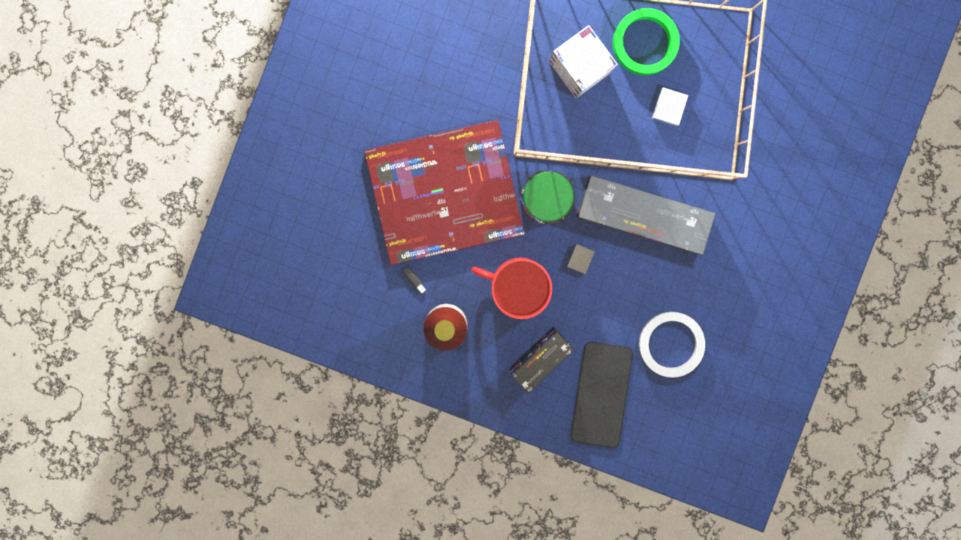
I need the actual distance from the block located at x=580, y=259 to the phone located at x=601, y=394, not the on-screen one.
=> 0.2 m
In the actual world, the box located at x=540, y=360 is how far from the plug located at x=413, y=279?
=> 0.3 m
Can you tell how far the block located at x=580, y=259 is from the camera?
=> 3.3 m
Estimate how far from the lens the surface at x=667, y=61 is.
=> 3.3 m
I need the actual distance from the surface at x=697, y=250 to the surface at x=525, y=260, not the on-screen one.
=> 0.3 m
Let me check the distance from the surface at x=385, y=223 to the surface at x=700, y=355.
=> 0.5 m
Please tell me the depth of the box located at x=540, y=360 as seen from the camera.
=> 3.1 m
